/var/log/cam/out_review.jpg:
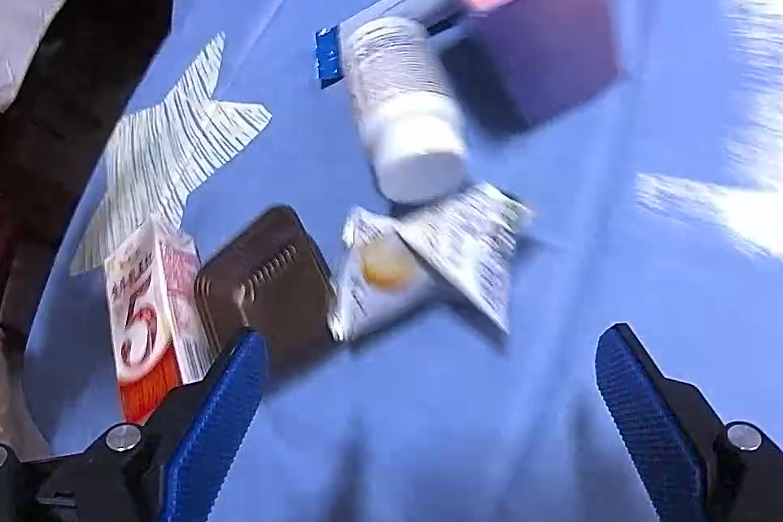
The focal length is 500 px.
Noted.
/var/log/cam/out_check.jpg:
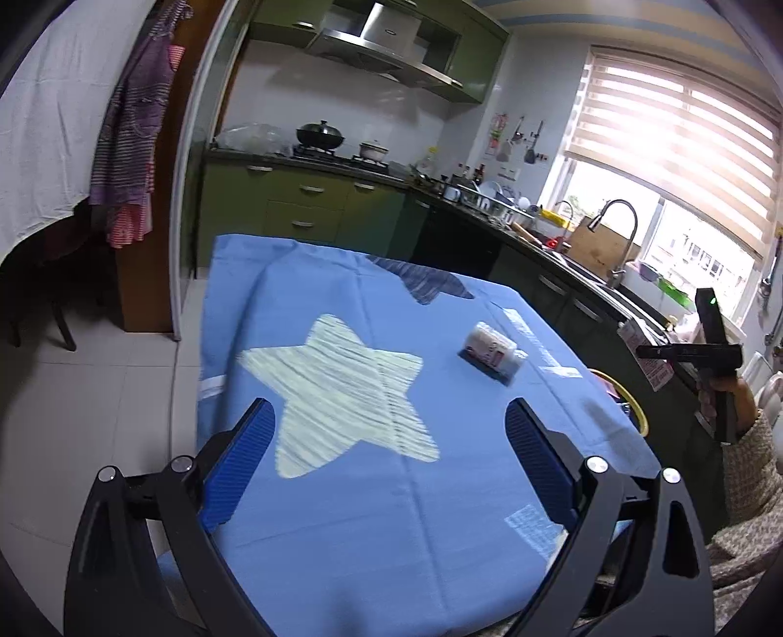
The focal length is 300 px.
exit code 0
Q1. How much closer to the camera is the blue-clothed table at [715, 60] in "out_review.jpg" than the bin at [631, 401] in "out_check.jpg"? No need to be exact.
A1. 14 inches

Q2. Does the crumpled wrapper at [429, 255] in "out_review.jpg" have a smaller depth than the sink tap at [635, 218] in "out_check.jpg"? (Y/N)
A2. Y

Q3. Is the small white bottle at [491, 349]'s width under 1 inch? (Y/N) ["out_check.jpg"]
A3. N

